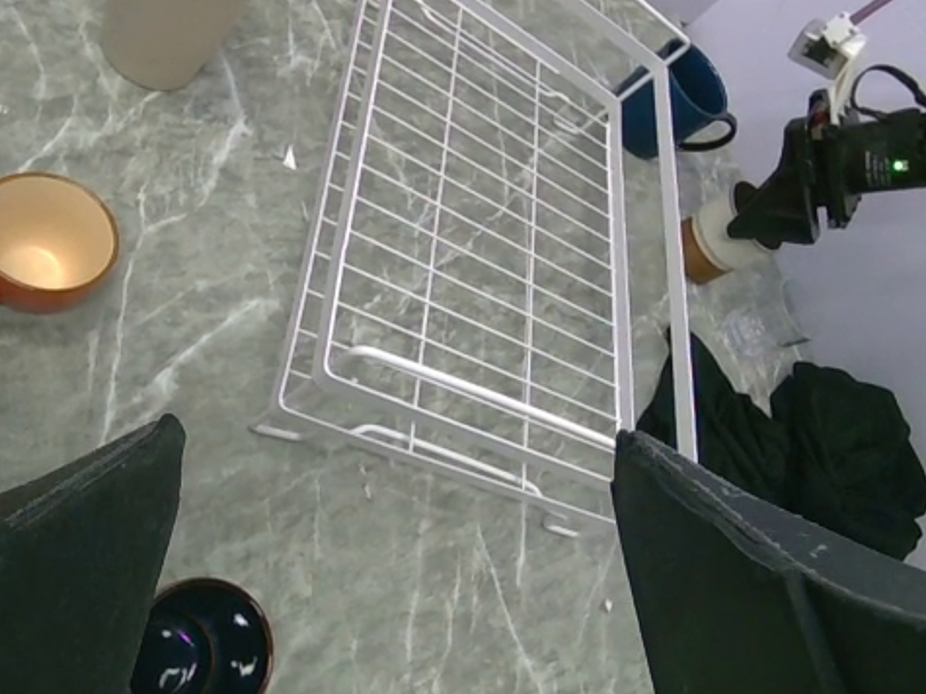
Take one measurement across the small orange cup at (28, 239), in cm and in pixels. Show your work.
True size ≈ 6.7 cm
Edge pixels: (23, 310), (33, 172)
Apparent size = √((33 - 23)² + (310 - 172)²) = 138 px
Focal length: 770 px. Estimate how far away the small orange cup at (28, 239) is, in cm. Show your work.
Depth = focal length · true size / apparent size = 770 · 6.7 / 138 = 37.4 cm
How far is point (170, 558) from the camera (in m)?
0.392
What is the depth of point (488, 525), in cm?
51.1
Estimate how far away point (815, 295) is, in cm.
86.4
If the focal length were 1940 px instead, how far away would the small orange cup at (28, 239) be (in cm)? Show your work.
Depth = focal length · true size / apparent size = 1940 · 6.7 / 138 = 94.2 cm
